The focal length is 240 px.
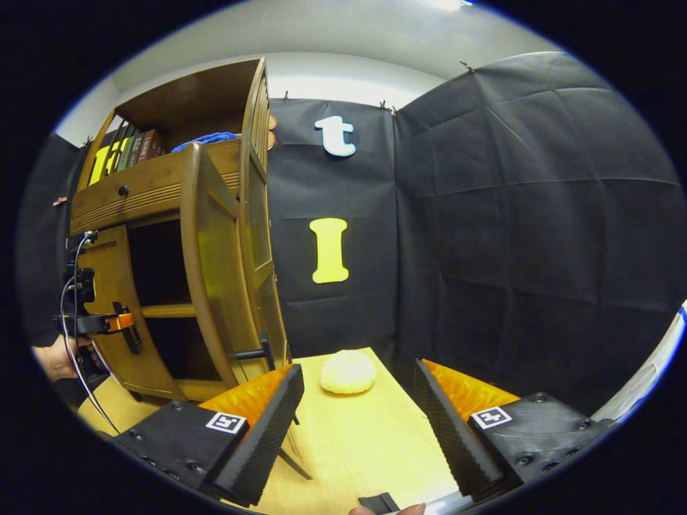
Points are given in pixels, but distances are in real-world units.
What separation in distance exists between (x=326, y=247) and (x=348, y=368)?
59.0cm

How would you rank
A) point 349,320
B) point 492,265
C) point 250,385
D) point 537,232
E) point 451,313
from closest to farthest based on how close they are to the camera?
point 250,385, point 537,232, point 492,265, point 451,313, point 349,320

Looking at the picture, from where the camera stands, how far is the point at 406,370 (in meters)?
1.058

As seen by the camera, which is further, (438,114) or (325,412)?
(438,114)

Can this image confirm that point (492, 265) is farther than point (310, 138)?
No

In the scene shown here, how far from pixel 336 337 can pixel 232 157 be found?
38.30 inches

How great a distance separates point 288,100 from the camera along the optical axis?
90.2 cm

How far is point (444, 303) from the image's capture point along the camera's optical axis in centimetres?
84.0

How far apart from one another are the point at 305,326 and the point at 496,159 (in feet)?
3.565

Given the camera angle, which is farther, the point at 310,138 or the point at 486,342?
the point at 310,138

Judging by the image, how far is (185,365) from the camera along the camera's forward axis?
22.25 inches

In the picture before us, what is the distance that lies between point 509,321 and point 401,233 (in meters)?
0.682

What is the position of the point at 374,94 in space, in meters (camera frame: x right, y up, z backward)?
(0.169, 1.106, -1.036)

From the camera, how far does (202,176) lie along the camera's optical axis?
136 mm

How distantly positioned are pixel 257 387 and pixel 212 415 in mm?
46

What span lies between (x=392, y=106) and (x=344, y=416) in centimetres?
164.4

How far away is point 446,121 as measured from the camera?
0.721 meters

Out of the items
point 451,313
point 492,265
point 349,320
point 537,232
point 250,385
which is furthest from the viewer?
point 349,320

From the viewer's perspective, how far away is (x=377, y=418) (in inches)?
18.14

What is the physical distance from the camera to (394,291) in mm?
1131

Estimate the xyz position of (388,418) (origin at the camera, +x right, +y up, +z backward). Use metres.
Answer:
(0.113, -0.476, -0.450)

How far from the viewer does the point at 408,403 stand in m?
0.496

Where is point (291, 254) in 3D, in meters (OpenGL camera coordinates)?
(-0.222, 0.013, -0.965)
